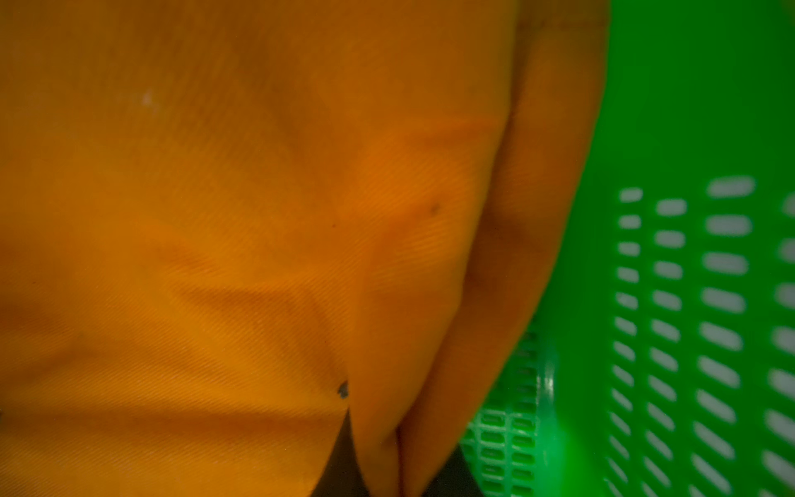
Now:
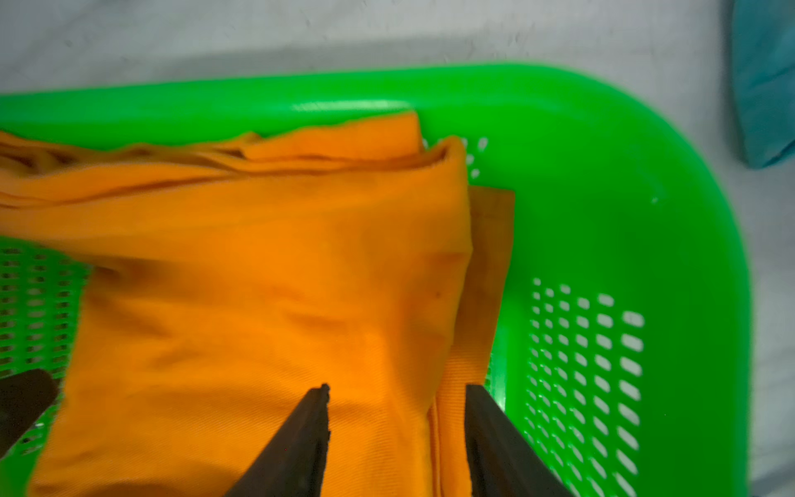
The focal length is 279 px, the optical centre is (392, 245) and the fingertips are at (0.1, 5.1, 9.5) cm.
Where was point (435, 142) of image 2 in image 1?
out of view
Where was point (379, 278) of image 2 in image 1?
[324, 199]
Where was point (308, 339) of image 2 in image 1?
[224, 327]
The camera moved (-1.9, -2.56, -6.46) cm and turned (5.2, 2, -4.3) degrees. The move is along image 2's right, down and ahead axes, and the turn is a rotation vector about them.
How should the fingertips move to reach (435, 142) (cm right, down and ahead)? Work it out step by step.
Match in image 1: out of view, so can't triangulate
Depth by eye ≈ 12.3 cm
Right of the camera ≈ 1.9 cm
Down from the camera ≈ -4.3 cm
Offset = (right, down, depth) − fingertips = (1.9, -4.3, 12.3) − (0.1, 5.1, 9.5) = (1.8, -9.4, 2.8) cm
If I closed now, would that point be between the fingertips? no
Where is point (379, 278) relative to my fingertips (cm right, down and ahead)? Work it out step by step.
Match in image 1: (324, 199)
Lens distortion: small
Without the rotation = (324, 199) rotated by (-5.2, -2, 4.3) degrees = (317, 219)
Shift in x = 317 − 379 = -62 px
Pixels from centre = 317 − 392 = -75 px
Depth = (focal length × move right − pixels from centre × move ahead) ÷ shift = (279 × (-1.9) − (-75) × (-6.46)) ÷ (-62) = (-530.1 − 484.5) ÷ (-62) = -1014.6 ÷ (-62) = 16.4 cm
Right of the camera = (x − centre x) × depth ÷ focal length = (379 − 392) × 16.4 ÷ 279 = -0.8 cm
Down from the camera = (y − centre y) × depth ÷ focal length = (278 − 245) × 16.4 ÷ 279 = 1.9 cm
Offset = (right, down, depth) − fingertips = (-0.8, 1.9, 16.4) − (0.1, 5.1, 9.5) = (-0.9, -3.2, 6.9) cm
If I closed now, would that point be between the fingertips? no
